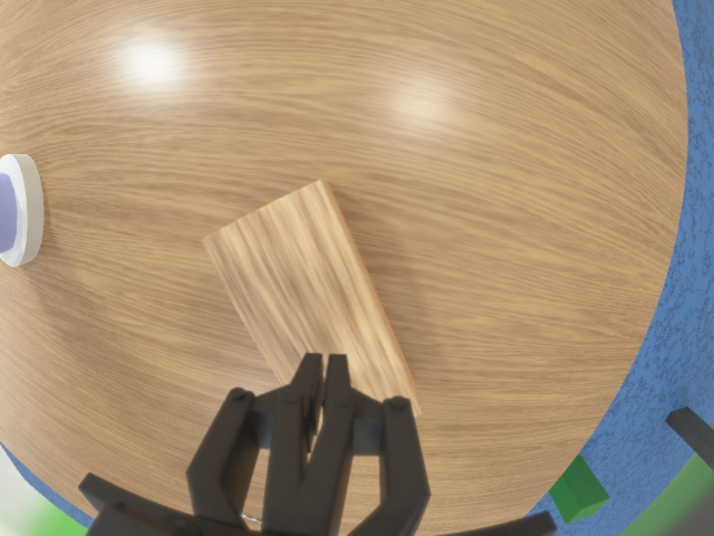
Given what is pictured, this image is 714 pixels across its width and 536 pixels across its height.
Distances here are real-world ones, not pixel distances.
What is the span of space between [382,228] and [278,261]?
5.2 cm

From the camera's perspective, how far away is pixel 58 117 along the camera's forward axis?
4.55 inches

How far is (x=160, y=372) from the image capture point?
0.16m

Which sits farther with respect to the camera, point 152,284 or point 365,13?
point 152,284

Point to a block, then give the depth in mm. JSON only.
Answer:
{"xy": [309, 293], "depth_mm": 117}

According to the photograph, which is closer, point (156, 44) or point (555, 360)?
point (156, 44)

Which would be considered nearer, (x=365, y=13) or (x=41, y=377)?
(x=365, y=13)

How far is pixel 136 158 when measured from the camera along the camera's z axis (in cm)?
12.8

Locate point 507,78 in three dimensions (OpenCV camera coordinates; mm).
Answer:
(77, -97, 119)

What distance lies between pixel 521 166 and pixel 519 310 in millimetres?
79

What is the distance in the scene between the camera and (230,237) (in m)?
0.11

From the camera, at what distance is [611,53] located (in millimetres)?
108

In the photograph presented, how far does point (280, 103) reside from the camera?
124mm

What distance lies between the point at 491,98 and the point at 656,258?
0.17 metres

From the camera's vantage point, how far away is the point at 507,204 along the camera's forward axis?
0.14m

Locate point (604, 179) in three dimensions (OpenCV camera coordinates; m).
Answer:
(0.147, -0.053, 0.131)

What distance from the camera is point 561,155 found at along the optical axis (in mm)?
129

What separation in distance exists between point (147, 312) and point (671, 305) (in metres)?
1.73
